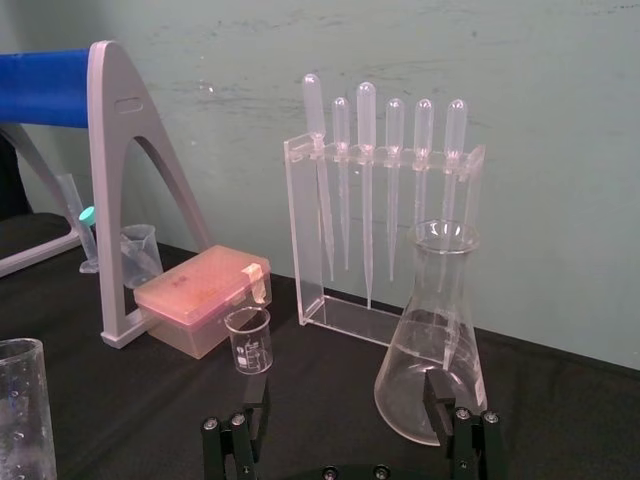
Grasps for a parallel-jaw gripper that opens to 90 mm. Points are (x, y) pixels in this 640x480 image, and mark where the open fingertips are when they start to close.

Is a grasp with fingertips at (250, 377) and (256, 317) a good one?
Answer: Yes

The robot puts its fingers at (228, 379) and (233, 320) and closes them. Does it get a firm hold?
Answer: No

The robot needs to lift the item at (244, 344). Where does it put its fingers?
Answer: [[218, 352], [284, 337]]

